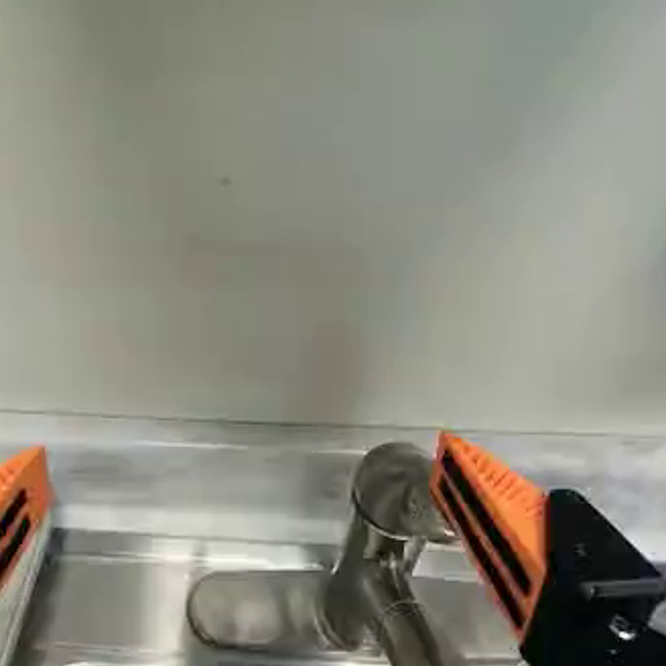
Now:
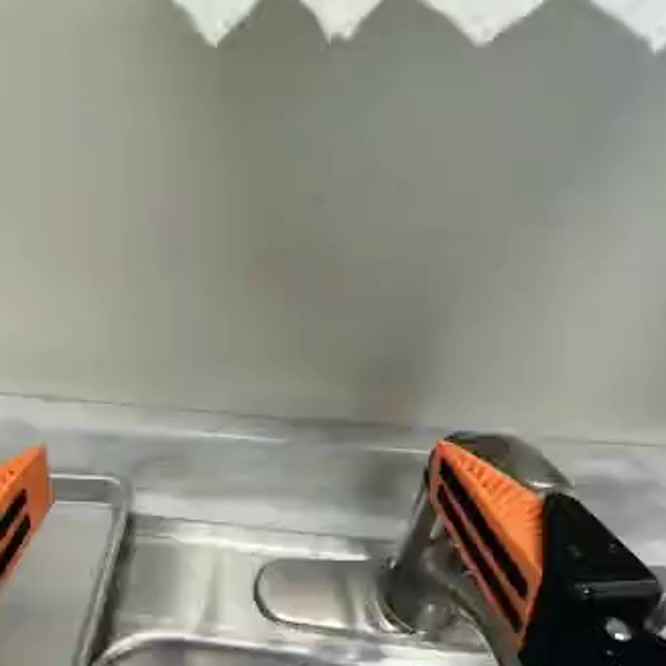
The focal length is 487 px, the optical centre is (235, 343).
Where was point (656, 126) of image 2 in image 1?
[602, 87]
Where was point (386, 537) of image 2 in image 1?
[332, 543]
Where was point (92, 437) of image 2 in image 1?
[6, 450]
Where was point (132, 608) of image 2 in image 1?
[53, 636]
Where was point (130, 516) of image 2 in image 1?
[55, 533]
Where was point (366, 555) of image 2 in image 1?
[309, 563]
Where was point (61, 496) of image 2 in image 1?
out of view
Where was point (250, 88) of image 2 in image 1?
[129, 48]
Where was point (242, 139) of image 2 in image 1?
[128, 110]
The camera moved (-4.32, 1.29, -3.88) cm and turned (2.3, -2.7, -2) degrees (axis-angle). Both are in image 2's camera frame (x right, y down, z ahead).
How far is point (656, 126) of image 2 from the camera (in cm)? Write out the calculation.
Match in image 1: (602, 87)
Lens distortion: too large to triangulate
Depth by eye ~ 26.5 cm
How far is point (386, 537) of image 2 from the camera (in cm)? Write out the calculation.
Match in image 1: (332, 543)
Lens distortion: small
Without the rotation = (332, 543) rotated by (-2.3, 2.7, 2) degrees = (350, 572)
Shift in x = 350 - 386 = -36 px
Pixels from centre = 350 - 235 = 115 px
Depth = (focal length * move right - pixels from centre * move ahead) / shift = (487 * (-4.32) - 115 * (-3.88)) / (-36) = (-2103.84 - (-446.2)) / (-36) = -1657.64 / (-36) = 46.0 cm
